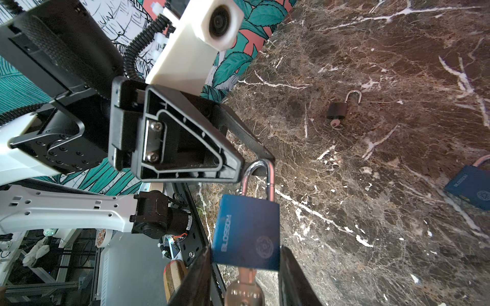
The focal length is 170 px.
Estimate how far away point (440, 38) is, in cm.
28.5
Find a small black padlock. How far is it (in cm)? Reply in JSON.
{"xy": [337, 109], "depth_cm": 33.6}
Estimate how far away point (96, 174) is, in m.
0.608
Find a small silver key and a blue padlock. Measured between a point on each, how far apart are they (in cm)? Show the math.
Small silver key: at (244, 291), depth ≈ 8.3 cm
Blue padlock: at (245, 241), depth ≈ 8.9 cm
Difference in the image plane ≈ 2.0 cm
Depth difference = 8.9 - 8.3 = 0.6 cm
Straight-line distance = √(difference in the image plane² + depth difference²) = √(2.0² + 0.6²) = 2.1 cm
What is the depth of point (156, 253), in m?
0.515
